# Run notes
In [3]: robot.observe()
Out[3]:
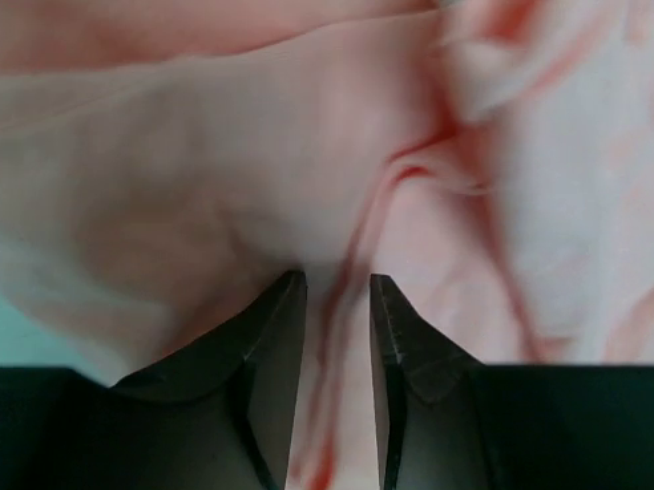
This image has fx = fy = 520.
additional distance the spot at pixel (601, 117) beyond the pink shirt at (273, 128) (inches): 1.1
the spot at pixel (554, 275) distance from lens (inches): 6.7
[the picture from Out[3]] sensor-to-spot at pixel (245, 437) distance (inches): 3.1
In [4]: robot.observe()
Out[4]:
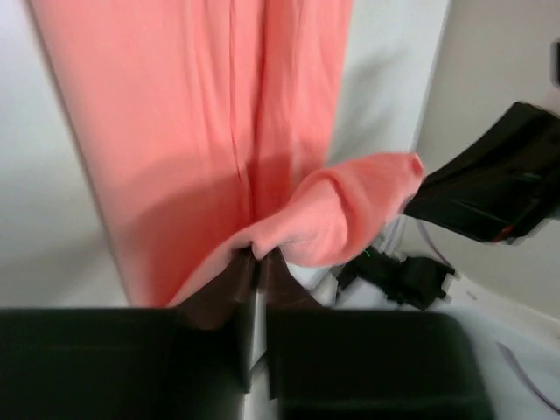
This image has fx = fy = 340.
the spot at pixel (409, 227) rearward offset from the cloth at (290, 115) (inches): 23.6
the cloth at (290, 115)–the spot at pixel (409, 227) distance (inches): 27.1
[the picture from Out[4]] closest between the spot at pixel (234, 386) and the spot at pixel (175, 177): spot at pixel (234, 386)
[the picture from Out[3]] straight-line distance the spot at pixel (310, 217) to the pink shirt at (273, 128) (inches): 1.0
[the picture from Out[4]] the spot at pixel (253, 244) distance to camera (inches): 5.2
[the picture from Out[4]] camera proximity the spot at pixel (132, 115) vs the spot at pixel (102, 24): spot at pixel (102, 24)
